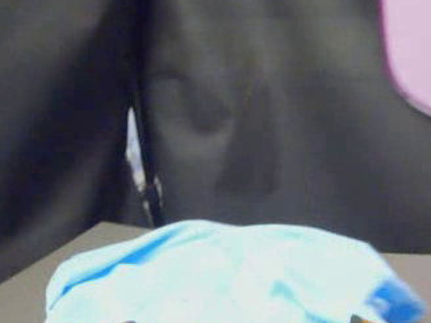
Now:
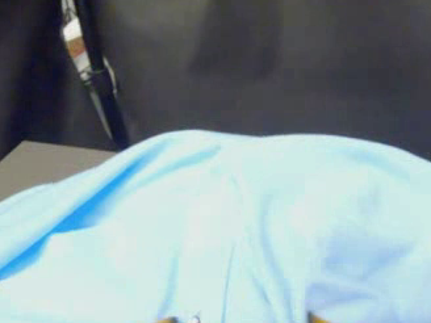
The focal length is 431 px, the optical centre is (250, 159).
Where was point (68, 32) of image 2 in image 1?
[131, 153]
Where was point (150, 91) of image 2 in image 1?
[186, 202]
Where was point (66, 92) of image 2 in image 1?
[127, 201]
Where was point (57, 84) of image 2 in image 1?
[121, 190]
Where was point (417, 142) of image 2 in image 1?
[383, 242]
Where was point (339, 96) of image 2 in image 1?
[322, 208]
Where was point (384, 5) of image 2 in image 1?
[349, 141]
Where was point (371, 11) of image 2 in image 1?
[340, 145]
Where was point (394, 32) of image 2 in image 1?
[358, 159]
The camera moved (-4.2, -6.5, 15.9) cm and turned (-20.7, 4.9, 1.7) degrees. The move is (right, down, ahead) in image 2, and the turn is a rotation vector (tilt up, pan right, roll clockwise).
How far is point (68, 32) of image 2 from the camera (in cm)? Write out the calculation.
Same point in image 1: (131, 153)
Lens distortion: too large to triangulate
Estimated depth ~ 37.7 cm
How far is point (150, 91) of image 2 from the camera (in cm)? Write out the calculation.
Same point in image 1: (186, 202)
Lens distortion: too large to triangulate
Estimated depth ~ 45.6 cm
